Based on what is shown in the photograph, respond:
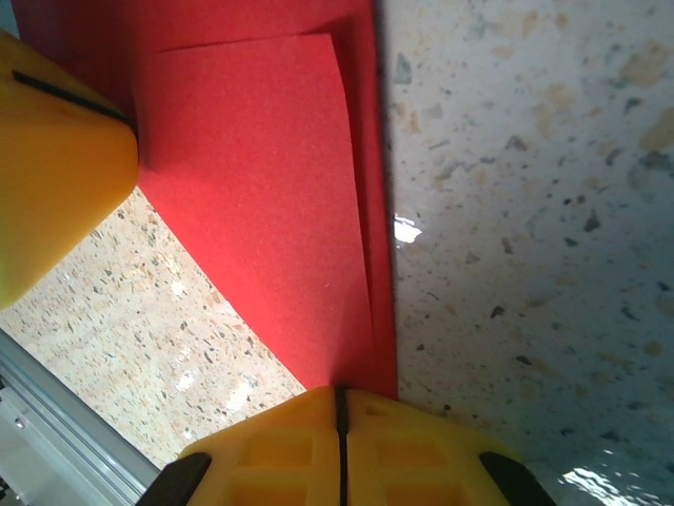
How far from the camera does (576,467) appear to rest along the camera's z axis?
0.221 ft

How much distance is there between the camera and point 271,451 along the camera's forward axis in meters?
0.071

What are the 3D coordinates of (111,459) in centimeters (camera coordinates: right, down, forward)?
(-13.6, 12.1, 24.4)

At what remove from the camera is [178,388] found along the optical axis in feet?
0.467

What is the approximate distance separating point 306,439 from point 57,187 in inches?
2.40

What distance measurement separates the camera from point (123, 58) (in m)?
0.084

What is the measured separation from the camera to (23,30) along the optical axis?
97 millimetres

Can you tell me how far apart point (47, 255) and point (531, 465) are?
0.310 feet

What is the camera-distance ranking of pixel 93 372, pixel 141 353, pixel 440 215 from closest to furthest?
pixel 440 215, pixel 141 353, pixel 93 372

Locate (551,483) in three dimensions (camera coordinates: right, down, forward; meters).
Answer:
(0.037, 0.040, 0.072)

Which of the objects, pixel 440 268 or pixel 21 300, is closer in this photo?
pixel 440 268

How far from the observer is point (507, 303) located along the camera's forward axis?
0.203 feet

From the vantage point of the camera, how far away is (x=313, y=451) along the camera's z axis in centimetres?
6.5

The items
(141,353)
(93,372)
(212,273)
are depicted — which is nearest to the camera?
(212,273)

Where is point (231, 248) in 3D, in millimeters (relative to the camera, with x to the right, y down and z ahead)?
(-24, -2, 91)

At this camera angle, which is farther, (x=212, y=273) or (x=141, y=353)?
(x=141, y=353)

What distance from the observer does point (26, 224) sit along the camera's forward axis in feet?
0.221

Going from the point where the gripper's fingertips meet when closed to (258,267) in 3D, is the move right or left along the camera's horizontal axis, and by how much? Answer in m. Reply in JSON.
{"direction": "left", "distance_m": 0.019}

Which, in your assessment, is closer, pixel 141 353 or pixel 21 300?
pixel 141 353

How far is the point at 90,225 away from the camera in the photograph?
82 millimetres

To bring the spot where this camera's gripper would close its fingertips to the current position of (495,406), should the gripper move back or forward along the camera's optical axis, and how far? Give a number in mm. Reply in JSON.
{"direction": "back", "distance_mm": 22}

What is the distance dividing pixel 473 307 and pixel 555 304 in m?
0.012

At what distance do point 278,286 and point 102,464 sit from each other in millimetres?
257

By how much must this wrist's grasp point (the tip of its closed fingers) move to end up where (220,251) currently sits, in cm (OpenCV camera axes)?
(-2.8, -3.6, 0.1)

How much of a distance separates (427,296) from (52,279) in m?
0.163

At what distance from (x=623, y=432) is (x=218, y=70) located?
0.087 meters

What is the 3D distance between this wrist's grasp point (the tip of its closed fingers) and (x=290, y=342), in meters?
0.020
